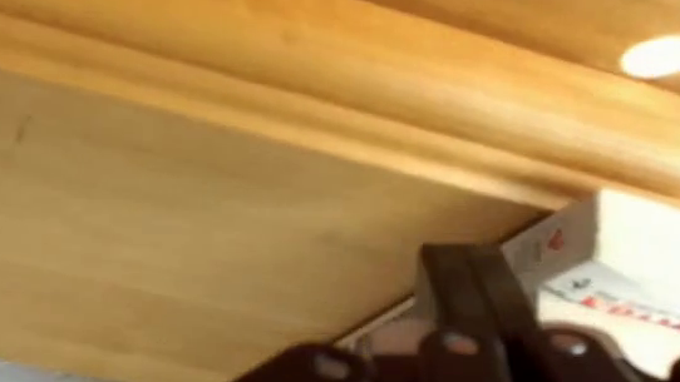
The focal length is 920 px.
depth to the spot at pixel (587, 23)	20.5 centimeters.
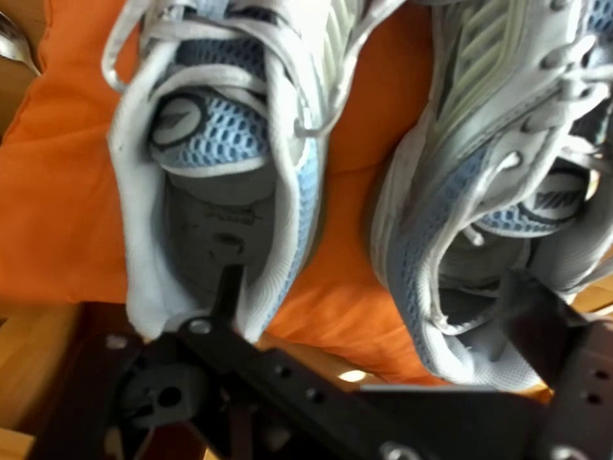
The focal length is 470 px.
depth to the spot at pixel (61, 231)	25.8 centimeters.
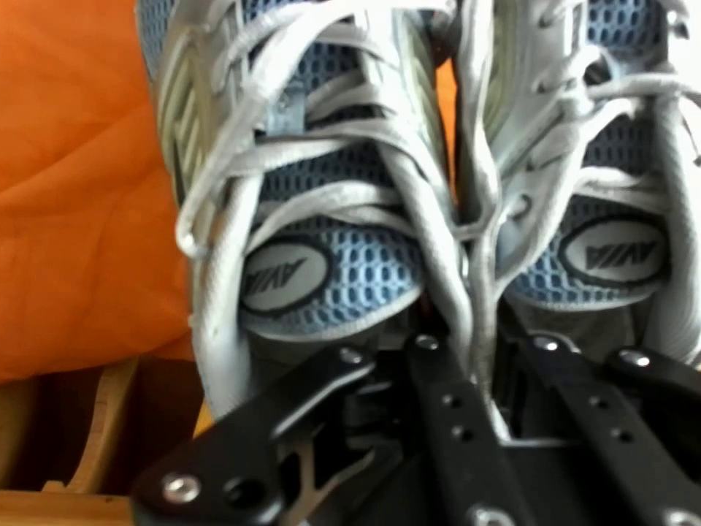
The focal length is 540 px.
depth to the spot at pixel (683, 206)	12.4 centimeters.
